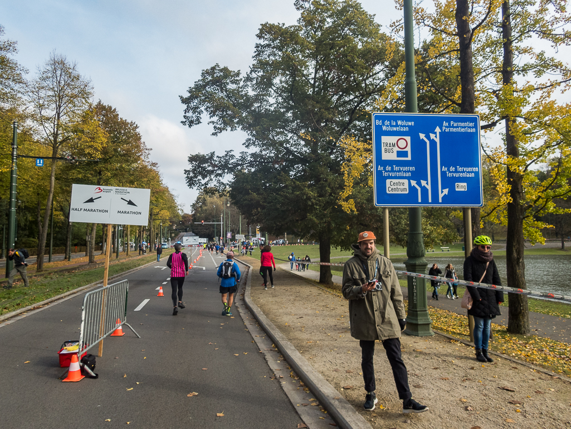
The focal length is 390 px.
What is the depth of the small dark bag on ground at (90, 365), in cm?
534.8
